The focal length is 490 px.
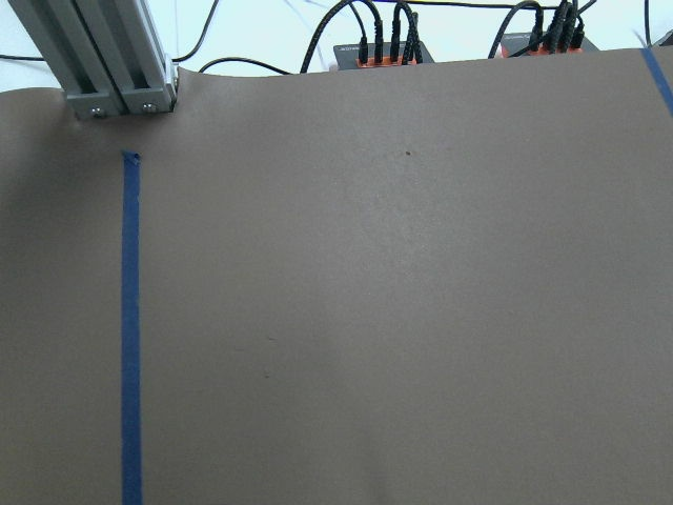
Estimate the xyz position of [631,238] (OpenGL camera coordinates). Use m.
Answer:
(0.197, 0.008, -0.326)

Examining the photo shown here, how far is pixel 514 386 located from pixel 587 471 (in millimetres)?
57

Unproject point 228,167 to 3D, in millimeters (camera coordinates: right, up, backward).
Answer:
(-73, 56, -325)

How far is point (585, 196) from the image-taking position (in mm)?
337

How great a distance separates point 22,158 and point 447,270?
285 mm

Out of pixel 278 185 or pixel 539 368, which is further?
pixel 278 185

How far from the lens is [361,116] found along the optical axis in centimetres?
35.0

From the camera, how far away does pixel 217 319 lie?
0.285 metres

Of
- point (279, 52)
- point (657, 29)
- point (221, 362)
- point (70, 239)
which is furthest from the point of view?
point (657, 29)

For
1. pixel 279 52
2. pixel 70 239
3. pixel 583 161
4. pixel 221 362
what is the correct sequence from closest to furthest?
pixel 221 362 → pixel 70 239 → pixel 583 161 → pixel 279 52

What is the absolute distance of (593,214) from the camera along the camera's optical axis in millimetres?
332

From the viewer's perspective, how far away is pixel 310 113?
1.143 feet

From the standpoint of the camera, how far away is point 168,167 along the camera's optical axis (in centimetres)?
32.2

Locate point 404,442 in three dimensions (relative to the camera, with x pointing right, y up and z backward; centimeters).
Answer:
(3.6, -10.5, -26.6)

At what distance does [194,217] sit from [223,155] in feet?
0.163

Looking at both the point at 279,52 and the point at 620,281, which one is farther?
the point at 279,52

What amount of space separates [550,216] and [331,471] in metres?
0.215

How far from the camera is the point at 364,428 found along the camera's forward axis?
0.267 meters

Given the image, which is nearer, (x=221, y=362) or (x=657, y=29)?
(x=221, y=362)

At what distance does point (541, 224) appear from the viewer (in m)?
0.325

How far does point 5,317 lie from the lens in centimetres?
27.6

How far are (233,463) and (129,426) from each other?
0.194 feet

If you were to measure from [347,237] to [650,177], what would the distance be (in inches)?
8.84
